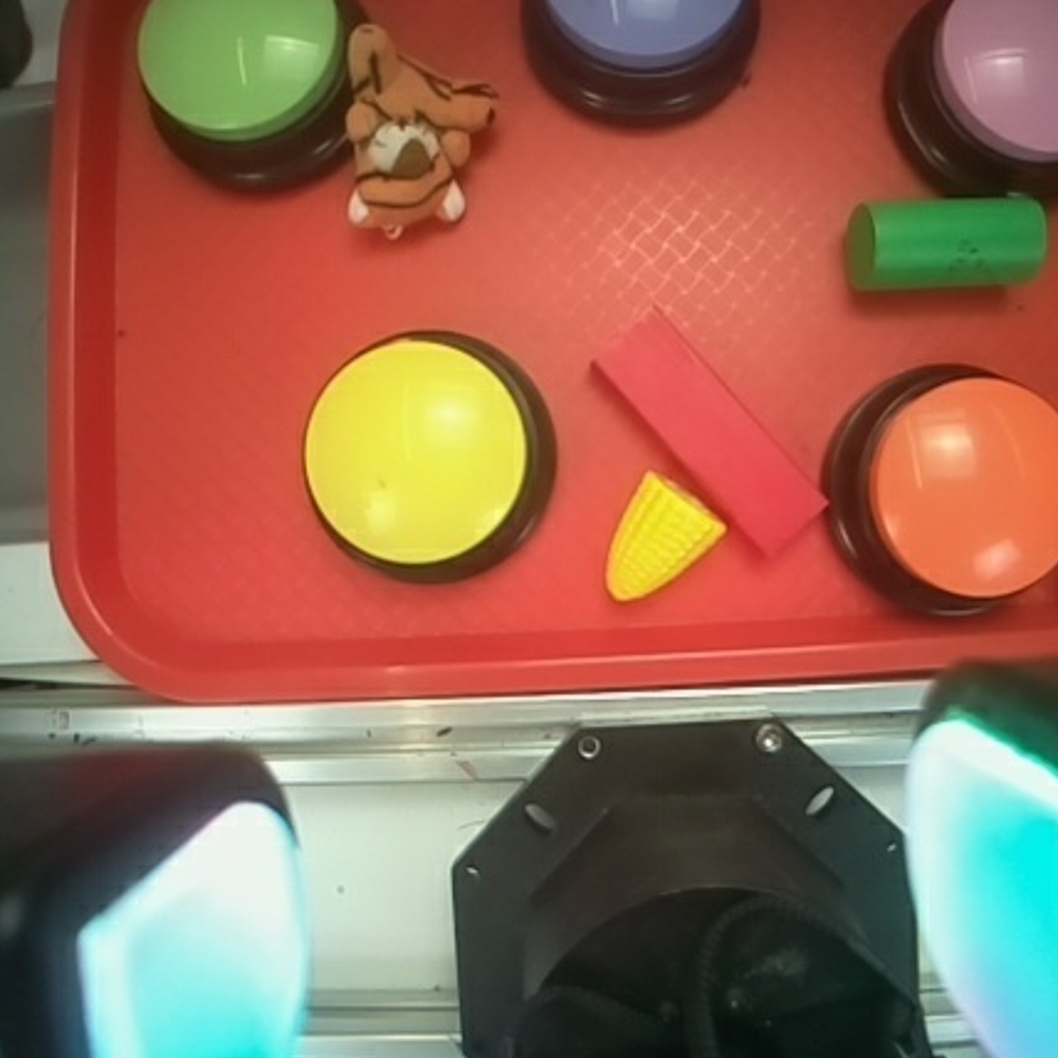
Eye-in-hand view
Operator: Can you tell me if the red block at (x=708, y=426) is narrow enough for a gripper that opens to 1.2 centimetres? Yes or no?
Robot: no
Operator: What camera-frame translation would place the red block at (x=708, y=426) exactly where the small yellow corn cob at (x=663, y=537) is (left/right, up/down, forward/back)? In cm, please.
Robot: left by 1.6 centimetres / down by 3.8 centimetres / back by 1.2 centimetres
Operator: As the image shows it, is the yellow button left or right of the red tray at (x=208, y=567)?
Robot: right
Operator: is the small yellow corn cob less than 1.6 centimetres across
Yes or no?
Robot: no
